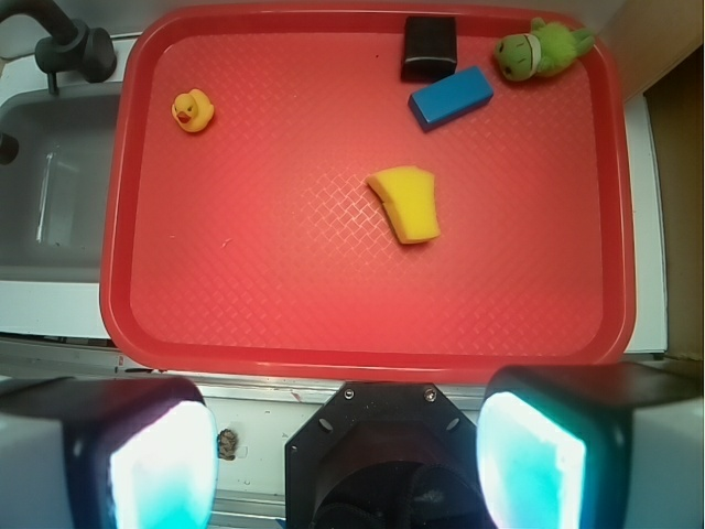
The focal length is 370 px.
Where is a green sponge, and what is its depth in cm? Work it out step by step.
Position in the image: (544, 51)
Edge pixels: (502, 73), (571, 31)
Size in pixels = sqrt((571 - 502)^2 + (73 - 31)^2) = 81 px
Real size ≈ 6.3 cm
Depth = focal length * real size / size in pixels = 370 * 6.3 / 81 = 28.8 cm
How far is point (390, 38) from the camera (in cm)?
29.8
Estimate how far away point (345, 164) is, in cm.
29.1
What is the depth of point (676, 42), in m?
0.208
